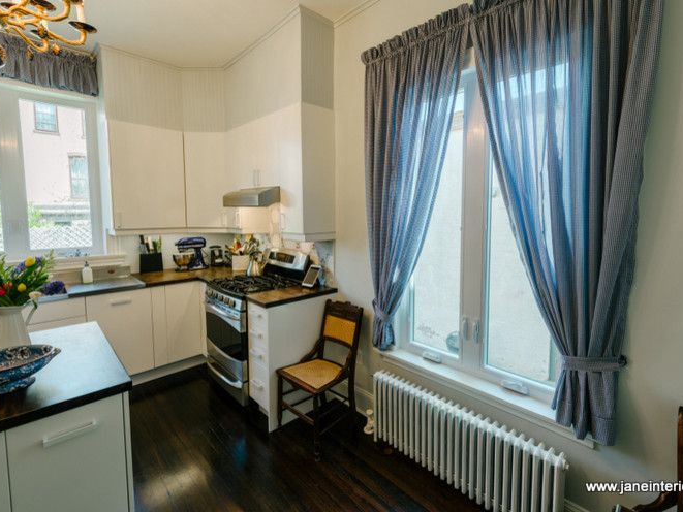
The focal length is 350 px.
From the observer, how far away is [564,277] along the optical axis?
1502 millimetres

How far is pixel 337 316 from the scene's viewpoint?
9.00 feet

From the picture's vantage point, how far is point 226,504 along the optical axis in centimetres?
197

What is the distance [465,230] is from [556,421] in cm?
107

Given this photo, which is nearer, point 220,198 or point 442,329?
point 442,329

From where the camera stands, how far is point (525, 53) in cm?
159

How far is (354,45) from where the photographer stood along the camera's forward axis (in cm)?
257

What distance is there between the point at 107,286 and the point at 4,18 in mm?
2168

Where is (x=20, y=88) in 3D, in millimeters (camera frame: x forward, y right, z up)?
(3181, -2697, 1417)

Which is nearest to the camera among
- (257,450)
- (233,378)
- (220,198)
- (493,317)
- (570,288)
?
(570,288)

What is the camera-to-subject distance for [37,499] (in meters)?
1.25

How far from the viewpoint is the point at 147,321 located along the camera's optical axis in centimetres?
325

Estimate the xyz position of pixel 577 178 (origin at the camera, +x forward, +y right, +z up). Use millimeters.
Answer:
(1428, 996, 329)

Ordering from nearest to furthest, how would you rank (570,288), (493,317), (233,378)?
(570,288) → (493,317) → (233,378)

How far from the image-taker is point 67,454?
1305 millimetres

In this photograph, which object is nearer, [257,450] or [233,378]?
[257,450]

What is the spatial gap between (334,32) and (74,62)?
2.36m

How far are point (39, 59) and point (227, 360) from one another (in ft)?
9.81

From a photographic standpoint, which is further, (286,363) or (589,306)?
(286,363)

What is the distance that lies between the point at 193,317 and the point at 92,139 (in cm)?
196

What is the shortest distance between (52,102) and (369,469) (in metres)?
4.03

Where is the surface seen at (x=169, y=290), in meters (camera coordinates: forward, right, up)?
(3.36, -1.56, -0.32)

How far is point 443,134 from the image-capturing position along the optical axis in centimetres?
199
